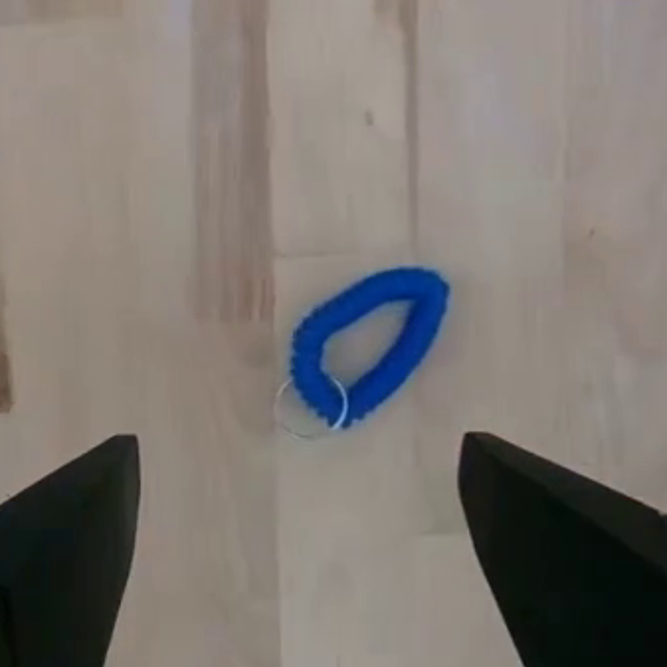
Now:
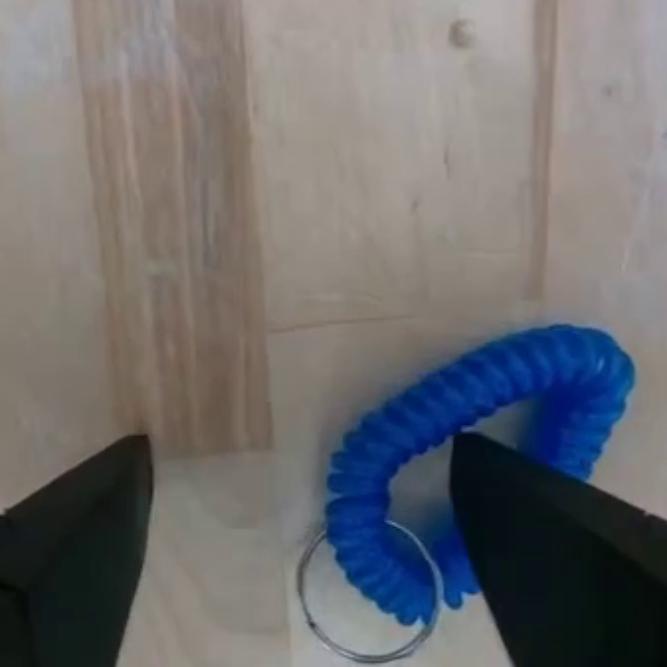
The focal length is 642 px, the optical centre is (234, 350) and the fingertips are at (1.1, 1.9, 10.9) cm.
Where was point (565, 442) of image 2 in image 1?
[414, 326]
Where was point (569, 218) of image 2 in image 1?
[429, 209]
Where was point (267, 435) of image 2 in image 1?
[269, 314]
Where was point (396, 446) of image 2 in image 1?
[328, 325]
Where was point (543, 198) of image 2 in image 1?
[414, 198]
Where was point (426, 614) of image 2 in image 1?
[338, 417]
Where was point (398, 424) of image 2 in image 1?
[329, 314]
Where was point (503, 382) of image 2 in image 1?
[382, 293]
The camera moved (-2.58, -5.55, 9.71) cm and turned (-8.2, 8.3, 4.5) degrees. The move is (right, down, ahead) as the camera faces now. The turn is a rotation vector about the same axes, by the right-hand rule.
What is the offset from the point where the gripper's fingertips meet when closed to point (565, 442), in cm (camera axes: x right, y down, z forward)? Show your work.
Match in image 1: (414, 326)
Lens distortion: small
Corrected for the turn = (414, 326) rotated by (8.2, -8.3, -4.5) degrees = (313, 224)
Disparity in x = 313 - 565 = -252 px
Pixels from centre = 313 - 234 = 79 px
Depth = (focal length * move right - pixels from centre * move ahead) / disparity = (642 * (-2.58) - 79 * 9.71) / (-252) = (-1656.36 - 767.09) / (-252) = -2423.45 / (-252) = 9.6 cm
Right of the camera = (x - centre x) * depth / focal length = (565 - 234) * 9.6 / 642 = 4.9 cm
Down from the camera = (y - centre y) * depth / focal length = (442 - 350) * 9.6 / 642 = 1.4 cm
From the fingertips = (right, down, depth) - fingertips = (4.9, 1.4, 9.6) - (1.1, 1.9, 10.9) = (3.8, -0.5, -1.3) cm
Would closing now pinch that exact spot? maybe
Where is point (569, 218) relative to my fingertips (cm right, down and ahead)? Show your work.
Match in image 1: (429, 209)
Lens distortion: small
Corrected for the turn = (429, 209) rotated by (8.2, -8.3, -4.5) degrees = (322, 103)
Disparity in x = 322 - 569 = -247 px
Pixels from centre = 322 - 234 = 88 px
Depth = (focal length * move right - pixels from centre * move ahead) / disparity = (642 * (-2.58) - 88 * 9.71) / (-247) = (-1656.36 - 854.48) / (-247) = -2510.84 / (-247) = 10.2 cm
Right of the camera = (x - centre x) * depth / focal length = (569 - 234) * 10.2 / 642 = 5.3 cm
Down from the camera = (y - centre y) * depth / focal length = (218 - 350) * 10.2 / 642 = -2.1 cm
From the fingertips = (right, down, depth) - fingertips = (5.3, -2.1, 10.2) - (1.1, 1.9, 10.9) = (4.2, -4.0, -0.7) cm
Would closing now pinch that exact spot? no
